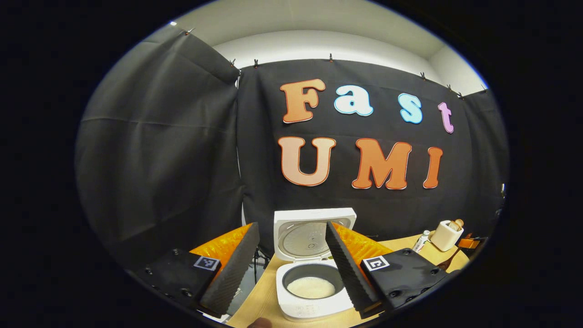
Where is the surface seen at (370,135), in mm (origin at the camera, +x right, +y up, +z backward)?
(415, 172, -689)

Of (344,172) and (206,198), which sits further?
(344,172)

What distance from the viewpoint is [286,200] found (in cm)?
86.3

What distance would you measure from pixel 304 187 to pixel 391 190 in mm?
512

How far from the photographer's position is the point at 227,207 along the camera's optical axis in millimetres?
776

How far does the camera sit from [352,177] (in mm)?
732

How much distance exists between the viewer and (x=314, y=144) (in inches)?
30.18

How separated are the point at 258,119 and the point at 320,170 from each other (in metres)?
0.51

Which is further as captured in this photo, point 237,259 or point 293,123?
point 293,123

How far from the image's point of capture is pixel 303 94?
753mm

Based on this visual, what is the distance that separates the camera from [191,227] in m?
0.48

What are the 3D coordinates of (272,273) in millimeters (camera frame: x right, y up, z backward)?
(-90, -562, -479)

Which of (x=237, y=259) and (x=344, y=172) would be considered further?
(x=344, y=172)

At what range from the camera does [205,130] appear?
60.3 cm

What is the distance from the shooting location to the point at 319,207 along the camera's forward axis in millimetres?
798

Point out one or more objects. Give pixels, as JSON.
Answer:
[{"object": "white rice cooker", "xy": [310, 310]}]

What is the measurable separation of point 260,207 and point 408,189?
37.56 inches

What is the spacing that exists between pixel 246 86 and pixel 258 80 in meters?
0.09
